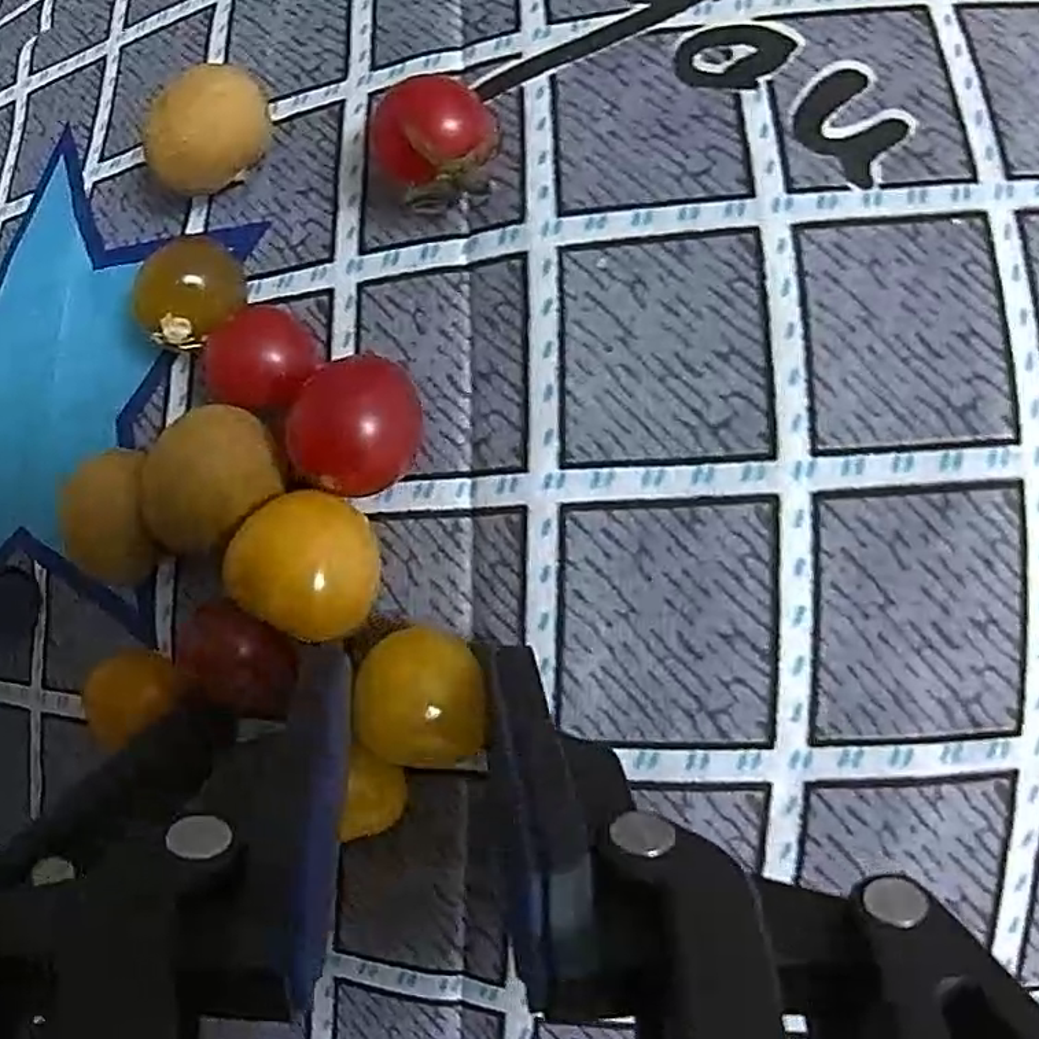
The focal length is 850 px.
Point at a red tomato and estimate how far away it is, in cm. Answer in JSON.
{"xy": [353, 428], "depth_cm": 12.9}
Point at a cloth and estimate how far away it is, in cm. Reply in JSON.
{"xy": [979, 428], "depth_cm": 10.5}
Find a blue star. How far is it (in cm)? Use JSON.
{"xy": [40, 374], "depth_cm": 19.0}
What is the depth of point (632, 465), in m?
0.127
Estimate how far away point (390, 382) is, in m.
0.132
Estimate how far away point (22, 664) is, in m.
0.179
